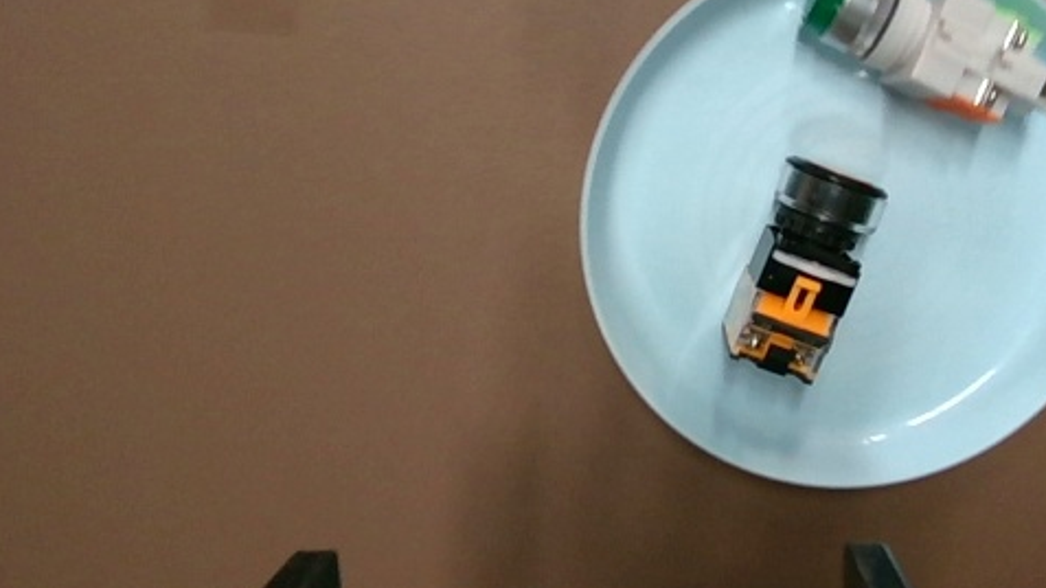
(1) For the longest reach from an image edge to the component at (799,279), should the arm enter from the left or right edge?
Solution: Left.
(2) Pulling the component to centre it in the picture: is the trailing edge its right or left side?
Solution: Right.
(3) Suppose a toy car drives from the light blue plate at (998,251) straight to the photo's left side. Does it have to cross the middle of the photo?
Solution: Yes.
